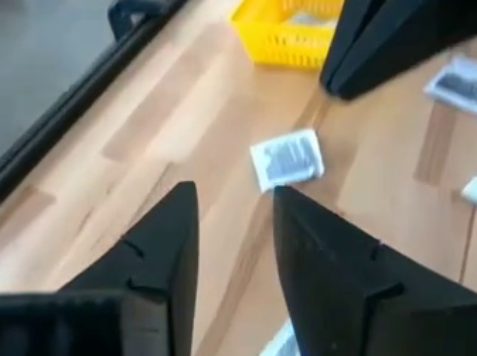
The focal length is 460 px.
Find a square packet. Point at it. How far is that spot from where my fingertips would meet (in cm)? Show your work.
Where the fingertips would meet: at (240, 204), depth ≈ 11.0 cm
Square packet: at (286, 160), depth ≈ 37.3 cm
Ahead = object depth - fingertip depth = 37.3 - 11.0 = 26.3 cm
Right of the fingertips ≈ 6.2 cm
Down from the fingertips ≈ 1.0 cm
Straight-line distance = √(ahead² + right² + down²) = √(26.3² + 6.2² + 1.0²) = 27.0 cm
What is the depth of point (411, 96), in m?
0.39
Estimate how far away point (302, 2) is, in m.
0.50
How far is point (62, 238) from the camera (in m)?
0.37
